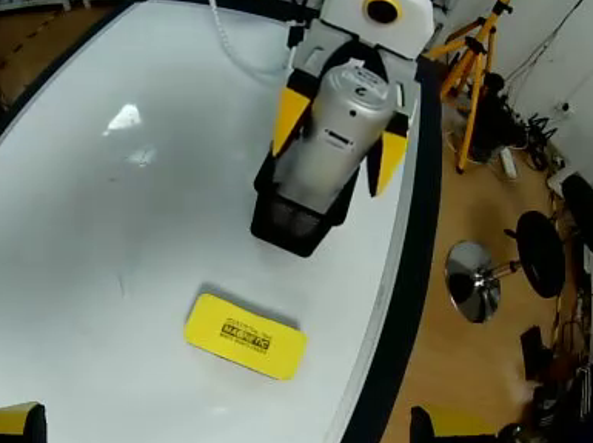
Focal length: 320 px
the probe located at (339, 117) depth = 19.0 cm.
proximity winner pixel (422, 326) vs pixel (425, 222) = Pixel (425, 222).
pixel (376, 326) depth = 33.5 cm.
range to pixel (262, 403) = 27.6 cm.
